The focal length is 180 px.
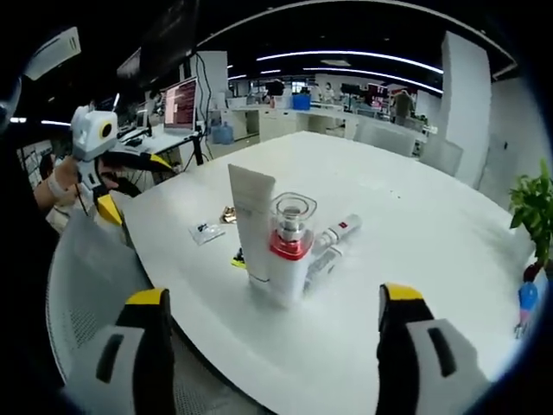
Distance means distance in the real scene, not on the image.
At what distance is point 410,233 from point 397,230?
0.04 meters

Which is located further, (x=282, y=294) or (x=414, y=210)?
(x=414, y=210)

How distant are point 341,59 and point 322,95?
1.44 metres

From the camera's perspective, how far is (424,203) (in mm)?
429

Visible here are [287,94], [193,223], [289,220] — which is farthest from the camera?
[287,94]

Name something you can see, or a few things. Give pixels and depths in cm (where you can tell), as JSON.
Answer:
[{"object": "white tabletop", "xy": [415, 217], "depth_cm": 37.9}, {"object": "small clear bottles", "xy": [330, 242]}, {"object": "tall white tube", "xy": [253, 226], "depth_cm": 18.6}, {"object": "red-collared pump bottle", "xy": [288, 251], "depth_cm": 16.1}]

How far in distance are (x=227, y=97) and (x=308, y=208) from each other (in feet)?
14.21

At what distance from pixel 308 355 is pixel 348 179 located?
51.1 cm

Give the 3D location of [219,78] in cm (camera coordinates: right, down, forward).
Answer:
(-143.3, -342.1, 376.8)

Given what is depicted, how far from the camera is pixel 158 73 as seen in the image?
481 mm

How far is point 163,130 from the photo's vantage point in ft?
2.54

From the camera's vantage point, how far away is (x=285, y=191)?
49.1 centimetres

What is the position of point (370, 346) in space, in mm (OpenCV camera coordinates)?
(129, 186, 164)

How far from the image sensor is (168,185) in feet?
1.83

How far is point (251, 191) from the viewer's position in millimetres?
167

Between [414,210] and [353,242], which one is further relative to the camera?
[414,210]

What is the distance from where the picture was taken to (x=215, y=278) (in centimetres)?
27.1

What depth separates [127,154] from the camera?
226 millimetres
